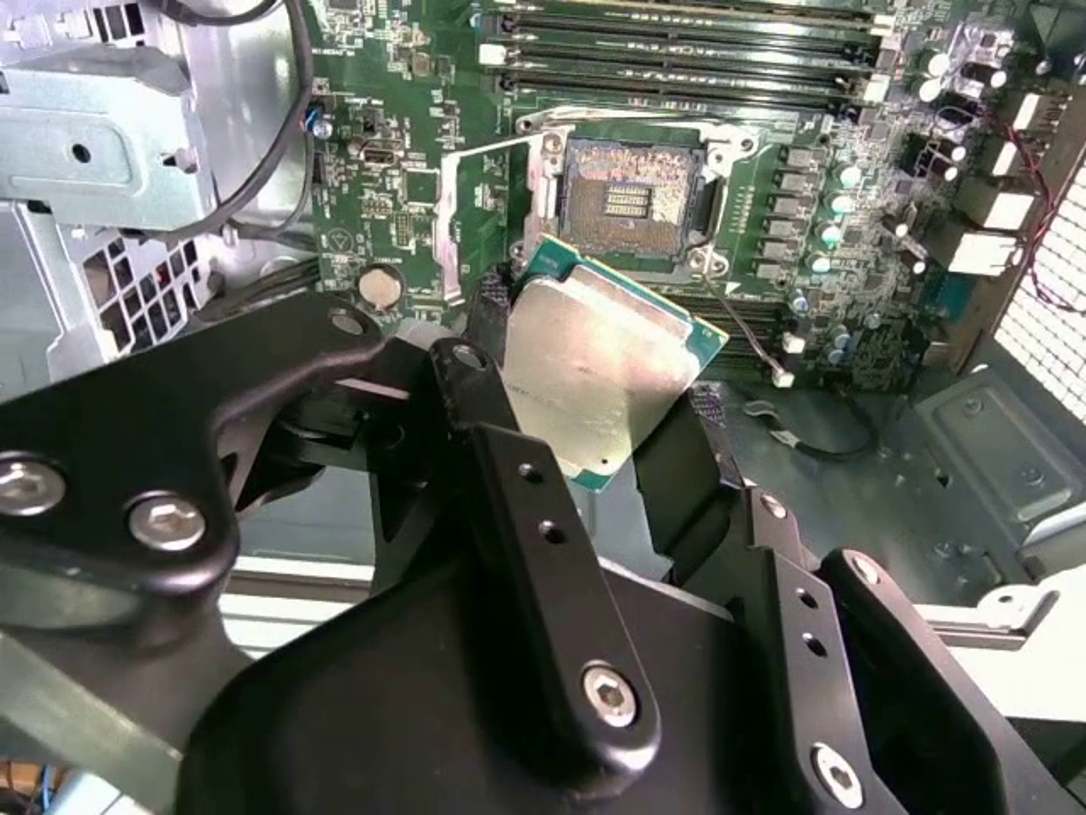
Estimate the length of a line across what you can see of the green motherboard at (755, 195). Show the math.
Physical span ~ 30.2 cm
Endpoints: (316, 195), (1032, 195)
Span in pixels = 1032 - 316 = 716 px
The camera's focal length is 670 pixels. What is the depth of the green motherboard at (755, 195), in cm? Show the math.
Distance from the camera = focal length * physical span / span in pixels = 670 * 30.2 / 716 = 28.3 cm
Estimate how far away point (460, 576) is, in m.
0.08
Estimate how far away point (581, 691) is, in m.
0.06
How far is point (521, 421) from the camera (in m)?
0.15
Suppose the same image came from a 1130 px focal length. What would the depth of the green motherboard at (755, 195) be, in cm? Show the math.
Distance from the camera = focal length * physical span / span in pixels = 1130 * 30.2 / 716 = 47.7 cm
